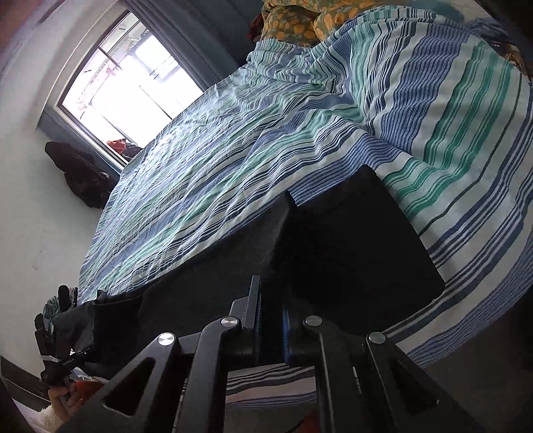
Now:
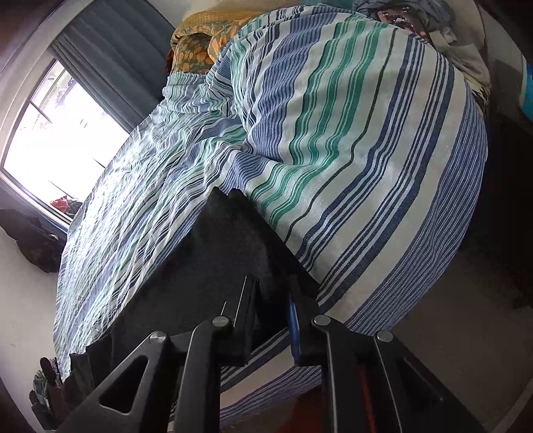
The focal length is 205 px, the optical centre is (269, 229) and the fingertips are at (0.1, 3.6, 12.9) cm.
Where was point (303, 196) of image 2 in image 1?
[442, 198]
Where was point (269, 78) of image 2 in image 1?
[409, 72]
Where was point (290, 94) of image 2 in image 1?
[432, 96]
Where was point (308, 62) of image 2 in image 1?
[451, 73]
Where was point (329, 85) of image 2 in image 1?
[472, 103]
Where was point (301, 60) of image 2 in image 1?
[444, 68]
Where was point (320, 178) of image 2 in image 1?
[458, 186]
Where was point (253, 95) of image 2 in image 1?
[388, 82]
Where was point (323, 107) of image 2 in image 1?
[462, 121]
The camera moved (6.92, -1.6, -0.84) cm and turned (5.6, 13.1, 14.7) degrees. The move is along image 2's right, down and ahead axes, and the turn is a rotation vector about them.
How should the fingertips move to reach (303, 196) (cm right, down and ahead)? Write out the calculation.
Same point in image 1: (442, 198)
Lens distortion: too large to triangulate
Estimated depth: about 15.3 cm
Right of the camera = (x - centre x) * depth / focal length = (303 - 269) * 15.3 / 205 = 2.5 cm
Down from the camera = (y - centre y) * depth / focal length = (196 - 229) * 15.3 / 205 = -2.5 cm
From the fingertips = (right, down, depth) - fingertips = (2.5, -2.5, 15.3) - (0.1, 3.6, 12.9) = (2.4, -6.1, 2.4) cm
Is that point where the fingertips would close? no
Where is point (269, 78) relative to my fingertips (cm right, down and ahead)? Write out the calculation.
Same point in image 1: (409, 72)
Lens distortion: too large to triangulate
Estimated depth: about 18.0 cm
Right of the camera: about 0.0 cm
Down from the camera: about -16.5 cm
From the fingertips = (right, down, depth) - fingertips = (0.0, -16.5, 18.0) - (0.1, 3.6, 12.9) = (-0.1, -20.1, 5.1) cm
Is that point where the fingertips would close? no
